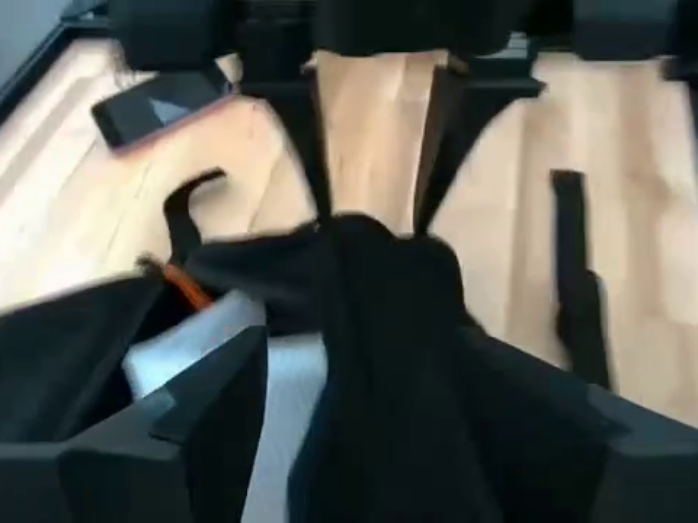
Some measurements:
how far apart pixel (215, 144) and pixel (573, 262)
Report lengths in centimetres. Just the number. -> 35.4
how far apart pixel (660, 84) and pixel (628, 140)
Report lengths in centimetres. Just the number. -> 8.8
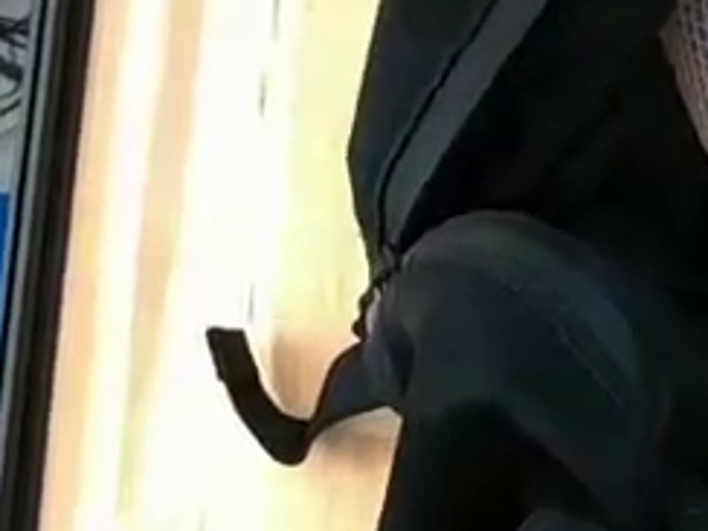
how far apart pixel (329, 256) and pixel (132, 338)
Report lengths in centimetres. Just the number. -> 11.7
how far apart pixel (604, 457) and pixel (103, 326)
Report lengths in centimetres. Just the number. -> 40.2
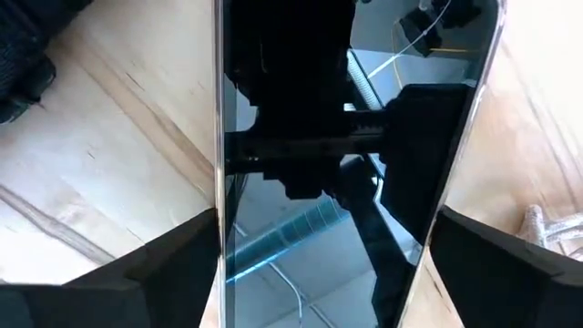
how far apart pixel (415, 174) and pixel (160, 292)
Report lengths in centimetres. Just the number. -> 7.5
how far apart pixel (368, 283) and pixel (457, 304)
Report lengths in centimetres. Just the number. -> 3.1
